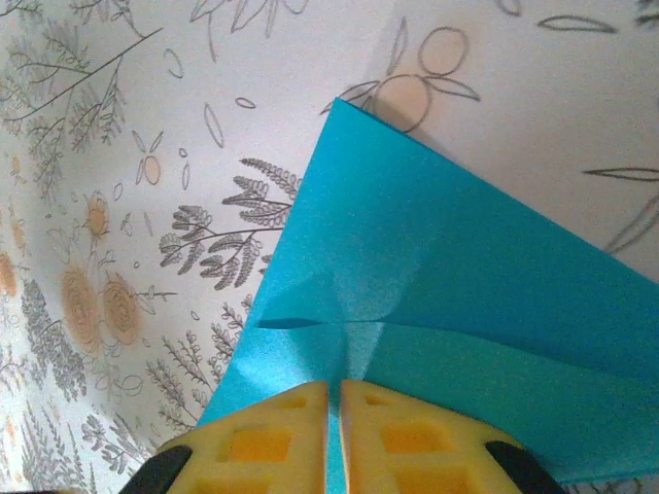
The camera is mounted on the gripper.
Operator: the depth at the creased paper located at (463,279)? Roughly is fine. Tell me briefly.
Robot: Approximately 7 cm.
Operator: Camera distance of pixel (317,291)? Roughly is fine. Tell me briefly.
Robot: Its depth is about 9 cm.
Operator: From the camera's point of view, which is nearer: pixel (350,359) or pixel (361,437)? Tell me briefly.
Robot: Pixel (361,437) is closer.
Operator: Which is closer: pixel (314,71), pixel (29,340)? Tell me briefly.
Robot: Looks like pixel (314,71).
